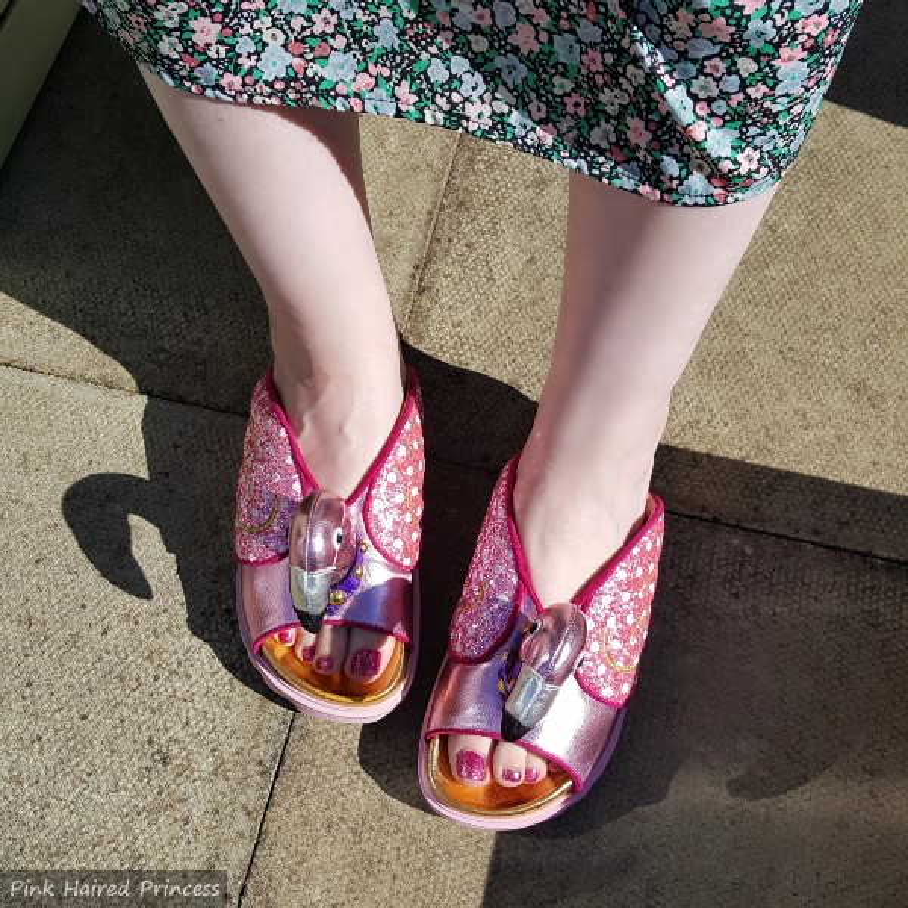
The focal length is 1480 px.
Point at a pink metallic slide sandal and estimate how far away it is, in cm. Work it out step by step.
Position in the image: (537, 669)
Edges: (477, 827), (649, 494)
Size in pixels = √((649 − 477)² + (827 − 494)²) = 375 px
True size ≈ 20.8 cm
Depth = focal length × true size / size in pixels = 1480 × 20.8 / 375 = 82.1 cm
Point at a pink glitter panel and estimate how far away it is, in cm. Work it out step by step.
Position in the image: (622, 618)
Edges: (598, 698), (657, 507)
Size in pixels = √((657 − 598)² + (698 − 507)²) = 200 px
True size ≈ 11.2 cm
Depth = focal length × true size / size in pixels = 1480 × 11.2 / 200 = 82.9 cm
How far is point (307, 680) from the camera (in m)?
0.847
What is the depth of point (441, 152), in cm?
104.5
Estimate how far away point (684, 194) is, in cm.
64.8
